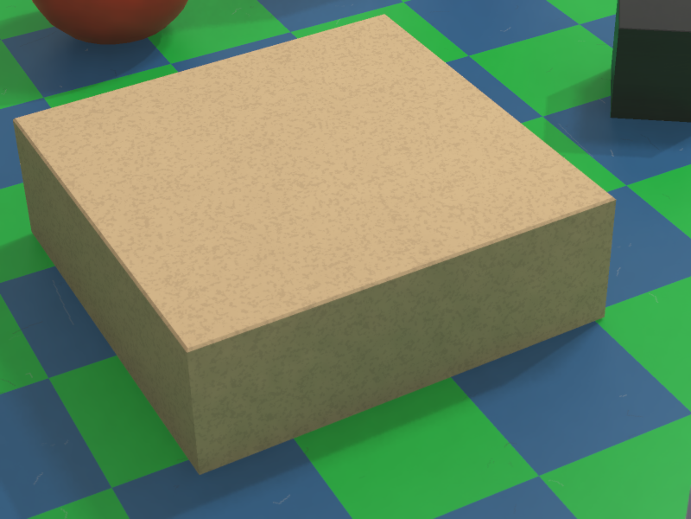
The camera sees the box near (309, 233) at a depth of 50.9cm.
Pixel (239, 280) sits 49.0cm from the camera.
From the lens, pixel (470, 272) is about 50.6cm away.
